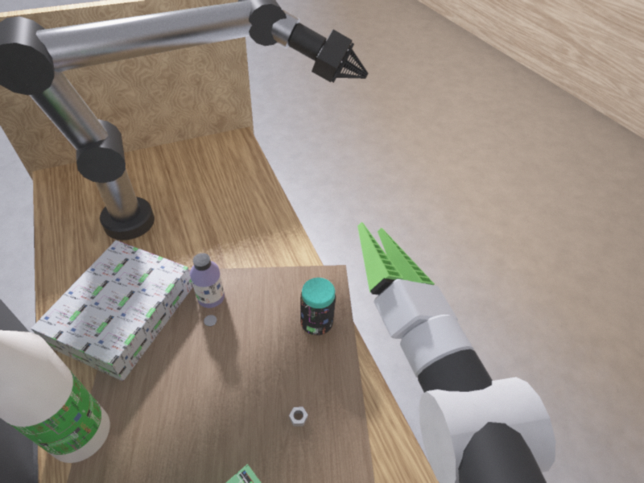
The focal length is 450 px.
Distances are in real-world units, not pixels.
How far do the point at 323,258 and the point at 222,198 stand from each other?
2.555 feet

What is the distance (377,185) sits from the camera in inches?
81.83

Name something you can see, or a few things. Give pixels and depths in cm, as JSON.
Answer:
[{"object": "jar", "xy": [317, 306], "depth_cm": 75.6}, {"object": "bottle", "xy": [207, 281], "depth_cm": 80.2}, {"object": "nut", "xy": [298, 422], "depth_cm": 71.4}, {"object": "box", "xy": [115, 309], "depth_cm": 78.1}]

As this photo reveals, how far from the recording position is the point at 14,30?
66.1 cm

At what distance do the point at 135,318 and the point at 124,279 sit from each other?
9.0 centimetres

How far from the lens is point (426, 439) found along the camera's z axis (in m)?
0.459

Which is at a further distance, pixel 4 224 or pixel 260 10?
pixel 4 224

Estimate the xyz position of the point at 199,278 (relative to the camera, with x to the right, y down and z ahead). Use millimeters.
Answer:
(-217, 66, 799)

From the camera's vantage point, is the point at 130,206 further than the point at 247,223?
No

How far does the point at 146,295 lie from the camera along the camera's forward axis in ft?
2.635

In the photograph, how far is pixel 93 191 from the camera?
3.471ft

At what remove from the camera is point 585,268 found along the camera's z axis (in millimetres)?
1802

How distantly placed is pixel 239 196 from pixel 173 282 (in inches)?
12.30

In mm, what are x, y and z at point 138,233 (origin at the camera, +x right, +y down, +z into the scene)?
(-389, -16, 962)

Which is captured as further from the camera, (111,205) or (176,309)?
(111,205)

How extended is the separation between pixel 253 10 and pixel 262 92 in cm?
176.3

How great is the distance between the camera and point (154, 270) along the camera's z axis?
0.840 metres

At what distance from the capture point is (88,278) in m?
0.821
